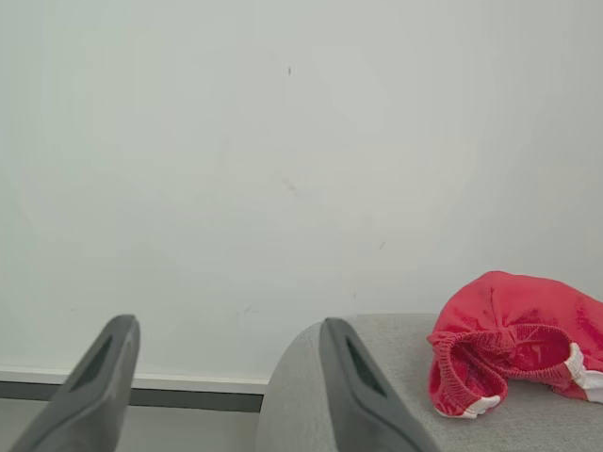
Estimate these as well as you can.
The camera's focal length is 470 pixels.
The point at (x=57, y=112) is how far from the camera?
65.2cm
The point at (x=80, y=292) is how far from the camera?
72.7cm
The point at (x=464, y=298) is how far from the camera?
40.7cm
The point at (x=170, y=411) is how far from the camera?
80.3cm
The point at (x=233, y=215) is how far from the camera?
73.0cm
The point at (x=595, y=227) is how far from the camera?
81.7cm
